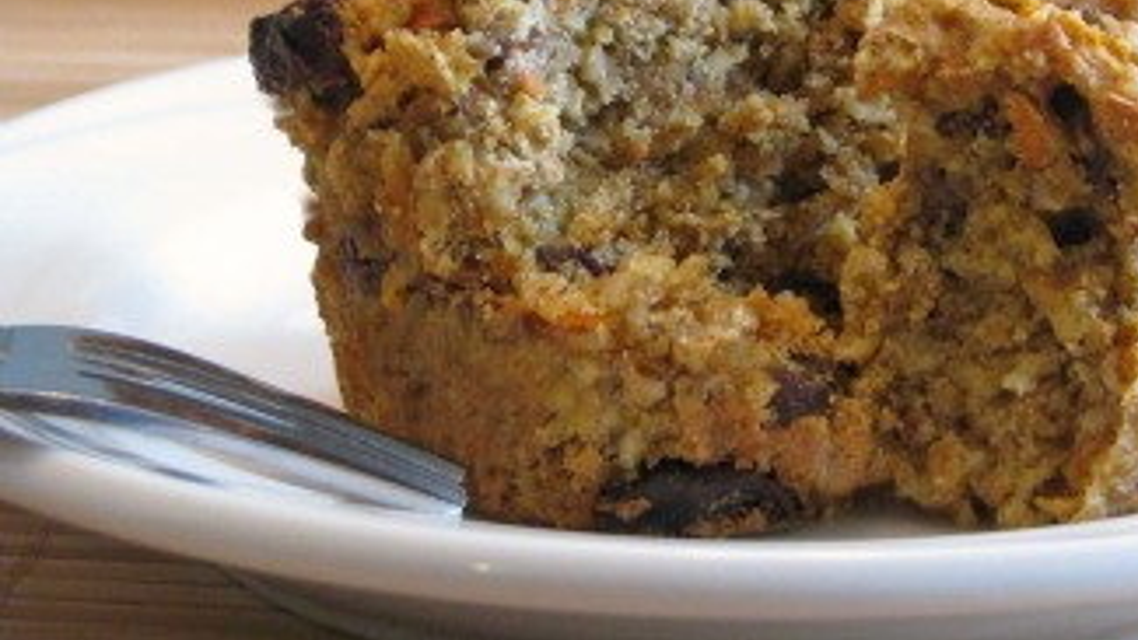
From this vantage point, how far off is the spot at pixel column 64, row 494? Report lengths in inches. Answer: 11.3 in.
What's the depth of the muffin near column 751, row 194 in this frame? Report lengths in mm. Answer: 335 mm.
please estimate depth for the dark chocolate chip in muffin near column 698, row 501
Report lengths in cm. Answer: 31.4 cm.
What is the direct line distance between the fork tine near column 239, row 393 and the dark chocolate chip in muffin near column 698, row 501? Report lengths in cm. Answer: 3.4 cm.
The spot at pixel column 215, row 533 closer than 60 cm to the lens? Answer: Yep.
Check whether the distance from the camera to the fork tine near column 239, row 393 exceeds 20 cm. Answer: Yep.
